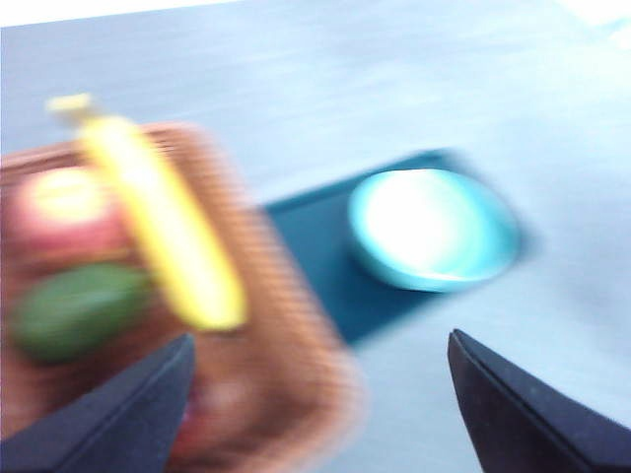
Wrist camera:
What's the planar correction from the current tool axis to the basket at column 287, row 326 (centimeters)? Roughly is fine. Left 3 cm and down 9 cm.
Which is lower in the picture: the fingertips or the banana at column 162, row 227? The fingertips.
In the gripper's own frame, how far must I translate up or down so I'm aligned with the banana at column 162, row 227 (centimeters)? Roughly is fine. Down 4 cm.
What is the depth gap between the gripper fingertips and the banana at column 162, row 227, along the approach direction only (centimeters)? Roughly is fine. 21 cm.
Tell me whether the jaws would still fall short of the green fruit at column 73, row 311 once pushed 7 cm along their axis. Yes.
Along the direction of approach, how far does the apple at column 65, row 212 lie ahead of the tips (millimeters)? 180 mm.
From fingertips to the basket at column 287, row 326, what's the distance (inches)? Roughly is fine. 7 in.
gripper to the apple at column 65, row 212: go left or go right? Left.
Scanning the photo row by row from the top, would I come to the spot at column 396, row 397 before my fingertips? No.
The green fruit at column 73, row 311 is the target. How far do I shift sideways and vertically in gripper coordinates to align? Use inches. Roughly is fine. Left 6 in and down 3 in.
